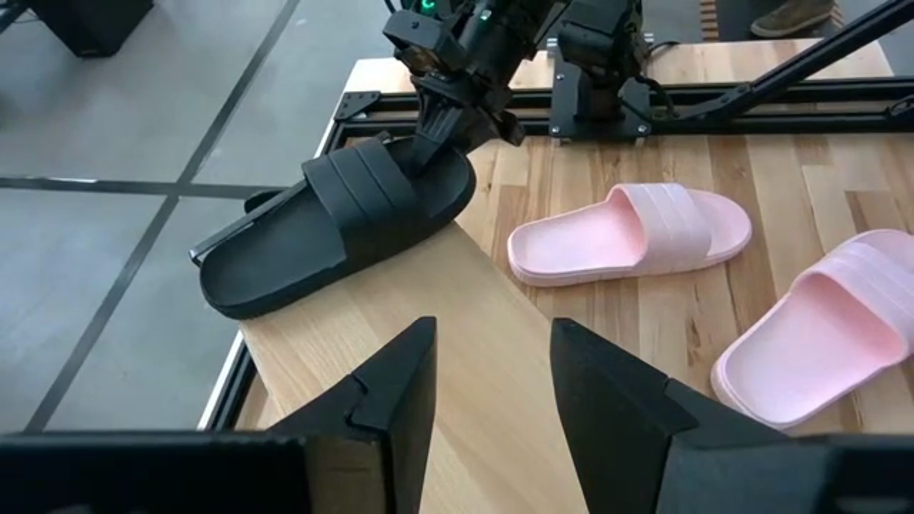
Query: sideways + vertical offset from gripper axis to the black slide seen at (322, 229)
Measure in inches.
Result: left 4.9; down 1.9
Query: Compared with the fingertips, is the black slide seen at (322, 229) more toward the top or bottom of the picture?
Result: top
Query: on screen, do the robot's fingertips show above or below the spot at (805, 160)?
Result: below
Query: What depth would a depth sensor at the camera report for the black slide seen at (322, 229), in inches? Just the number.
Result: 14.8
